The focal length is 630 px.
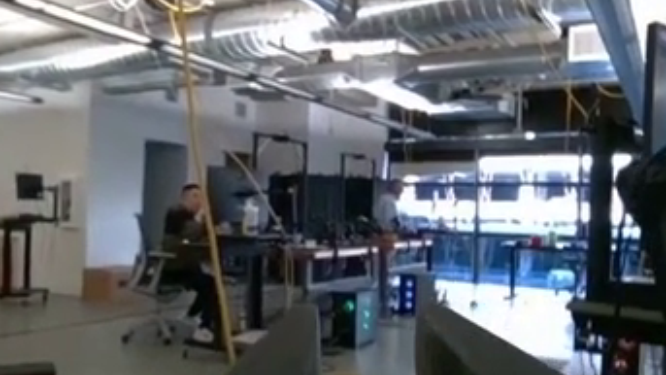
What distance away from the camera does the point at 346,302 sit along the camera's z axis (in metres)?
5.038

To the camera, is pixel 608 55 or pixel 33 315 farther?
pixel 33 315

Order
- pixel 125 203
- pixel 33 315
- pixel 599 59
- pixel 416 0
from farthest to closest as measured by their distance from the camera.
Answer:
pixel 125 203
pixel 33 315
pixel 599 59
pixel 416 0

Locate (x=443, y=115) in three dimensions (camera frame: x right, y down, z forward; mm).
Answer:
(984, -640, 5734)

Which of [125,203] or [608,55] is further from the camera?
[125,203]

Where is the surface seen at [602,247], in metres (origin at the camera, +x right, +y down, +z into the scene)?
(0.570, 0.129, 1.351)

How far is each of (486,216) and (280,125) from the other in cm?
198.1

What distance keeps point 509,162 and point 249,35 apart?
2417mm

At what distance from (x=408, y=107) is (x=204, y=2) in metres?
1.996

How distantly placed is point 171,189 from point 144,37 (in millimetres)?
1836

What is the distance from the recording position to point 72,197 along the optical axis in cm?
589.6

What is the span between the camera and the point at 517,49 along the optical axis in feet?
16.666

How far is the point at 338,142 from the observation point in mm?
5713

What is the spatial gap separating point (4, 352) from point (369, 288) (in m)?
2.779

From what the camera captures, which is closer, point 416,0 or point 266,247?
point 416,0

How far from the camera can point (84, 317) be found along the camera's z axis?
555.2 cm

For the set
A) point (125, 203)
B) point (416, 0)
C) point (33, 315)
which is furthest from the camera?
point (125, 203)

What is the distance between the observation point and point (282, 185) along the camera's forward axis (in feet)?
17.201

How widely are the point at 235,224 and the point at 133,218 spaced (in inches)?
66.44

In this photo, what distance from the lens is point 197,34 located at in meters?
4.915

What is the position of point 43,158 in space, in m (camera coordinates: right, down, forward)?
(-2.768, -0.278, 5.881)

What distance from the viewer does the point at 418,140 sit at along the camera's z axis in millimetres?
5653

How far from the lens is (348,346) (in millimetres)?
5138
